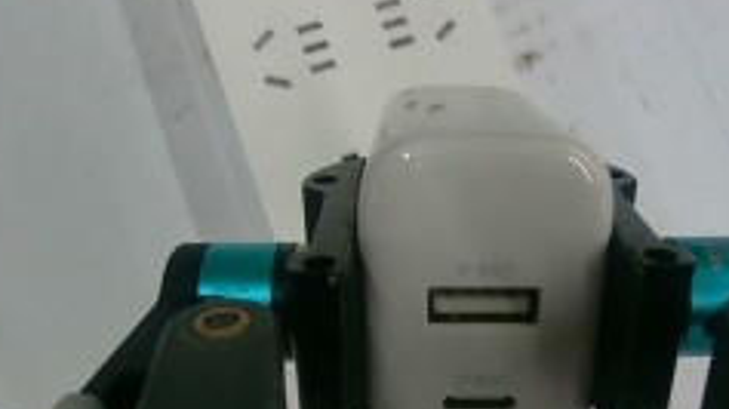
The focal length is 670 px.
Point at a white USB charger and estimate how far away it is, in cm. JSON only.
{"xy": [484, 330], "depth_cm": 9.4}
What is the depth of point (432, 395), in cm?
9.8
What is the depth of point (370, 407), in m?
0.100
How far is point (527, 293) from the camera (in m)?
0.093
